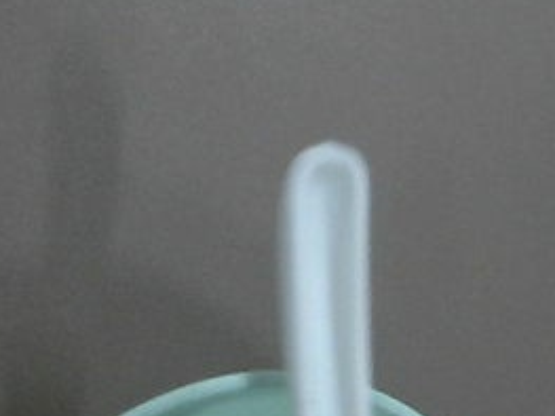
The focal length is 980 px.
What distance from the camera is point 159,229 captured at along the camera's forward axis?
0.793ft

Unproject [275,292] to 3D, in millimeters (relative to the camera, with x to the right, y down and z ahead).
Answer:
(0, 22, 255)

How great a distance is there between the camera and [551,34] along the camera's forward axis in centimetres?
32.3

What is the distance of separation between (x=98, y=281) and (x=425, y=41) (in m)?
0.126

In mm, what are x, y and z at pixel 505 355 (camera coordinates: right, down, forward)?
(67, 44, 290)

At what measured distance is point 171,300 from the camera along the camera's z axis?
24.1 centimetres

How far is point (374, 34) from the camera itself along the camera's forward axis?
285 mm

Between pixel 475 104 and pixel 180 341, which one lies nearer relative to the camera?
pixel 180 341

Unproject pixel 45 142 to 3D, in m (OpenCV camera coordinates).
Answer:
(-0.054, -0.015, 0.231)

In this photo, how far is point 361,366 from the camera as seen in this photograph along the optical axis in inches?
9.17

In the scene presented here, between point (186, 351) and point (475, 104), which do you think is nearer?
point (186, 351)

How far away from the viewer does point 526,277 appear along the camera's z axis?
0.300 meters

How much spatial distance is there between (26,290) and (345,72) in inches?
4.25

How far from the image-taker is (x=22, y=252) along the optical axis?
0.225 m

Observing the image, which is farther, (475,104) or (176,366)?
(475,104)

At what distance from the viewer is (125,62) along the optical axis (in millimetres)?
244

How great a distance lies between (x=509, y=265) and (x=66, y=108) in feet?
0.465

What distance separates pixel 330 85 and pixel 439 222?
52 mm

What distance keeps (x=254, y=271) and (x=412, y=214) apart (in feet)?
0.180

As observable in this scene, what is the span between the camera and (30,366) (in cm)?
22.2

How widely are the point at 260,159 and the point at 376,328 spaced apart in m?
0.056
